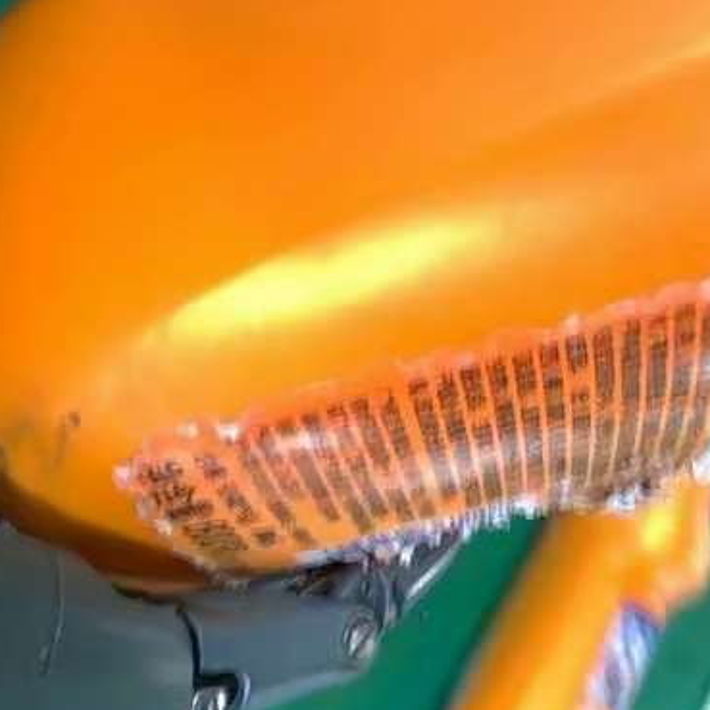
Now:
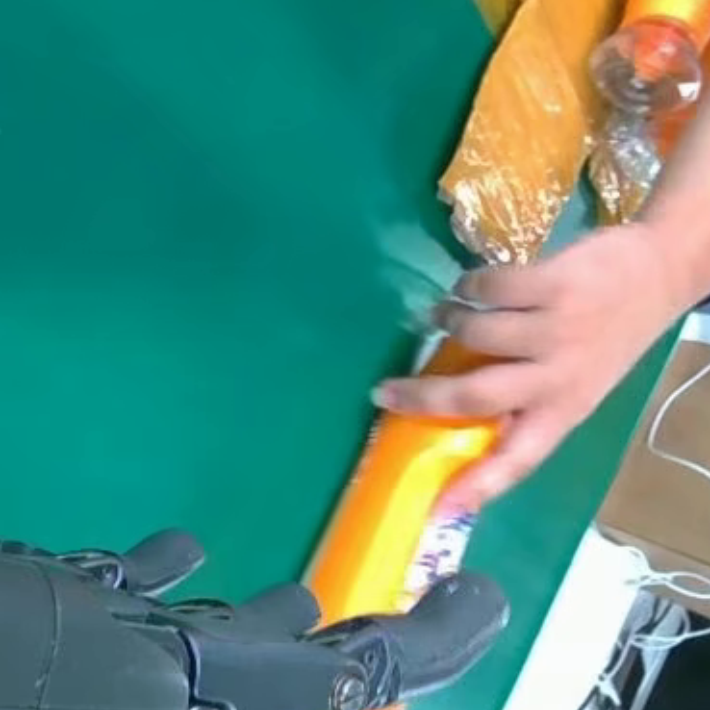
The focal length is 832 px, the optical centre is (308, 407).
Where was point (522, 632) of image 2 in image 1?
out of view
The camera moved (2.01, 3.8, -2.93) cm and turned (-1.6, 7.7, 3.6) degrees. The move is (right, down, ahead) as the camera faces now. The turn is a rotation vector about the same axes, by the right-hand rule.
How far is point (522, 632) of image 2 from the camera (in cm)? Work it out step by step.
In image 1: out of view, so can't triangulate
Depth: about 68.5 cm
